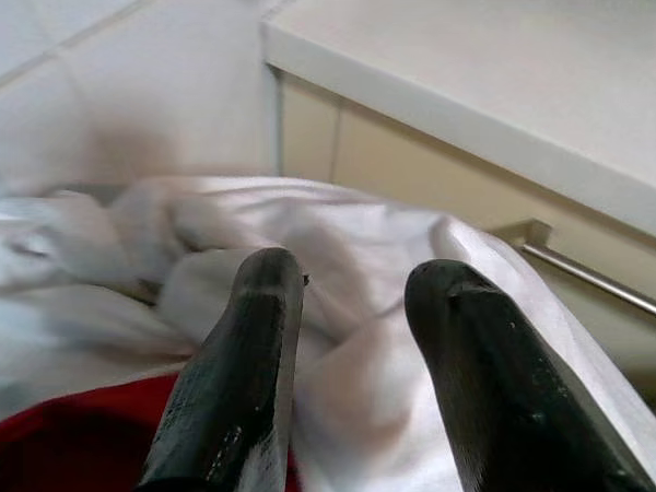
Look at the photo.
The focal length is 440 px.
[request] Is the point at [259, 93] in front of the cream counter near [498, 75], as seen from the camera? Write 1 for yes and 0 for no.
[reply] 0
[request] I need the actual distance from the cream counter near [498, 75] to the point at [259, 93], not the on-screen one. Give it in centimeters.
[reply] 18.2 centimetres
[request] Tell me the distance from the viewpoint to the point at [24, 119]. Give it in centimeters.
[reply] 20.5 centimetres
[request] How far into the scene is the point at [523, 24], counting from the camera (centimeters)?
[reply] 34.9 centimetres
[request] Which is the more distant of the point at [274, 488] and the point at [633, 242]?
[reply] the point at [633, 242]
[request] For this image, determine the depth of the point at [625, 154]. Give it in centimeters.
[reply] 27.4 centimetres
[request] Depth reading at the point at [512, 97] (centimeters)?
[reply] 29.6 centimetres
